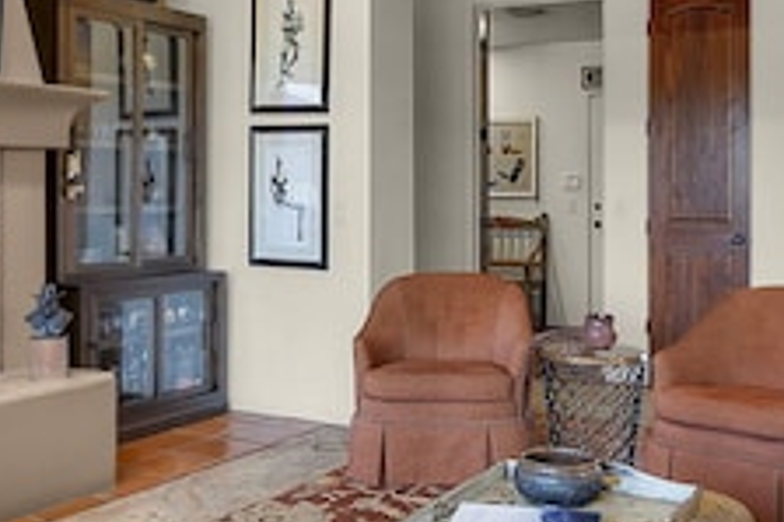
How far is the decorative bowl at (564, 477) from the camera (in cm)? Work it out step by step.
Opposite edges: (510, 475), (606, 475)
Physical size ≈ 21.5 cm
Size in pixels = 606 - 510 = 96 px
Focal length ≈ 1030 px
Distance = focal length × physical size / size in pixels = 1030 × 21.5 / 96 = 230.7 cm
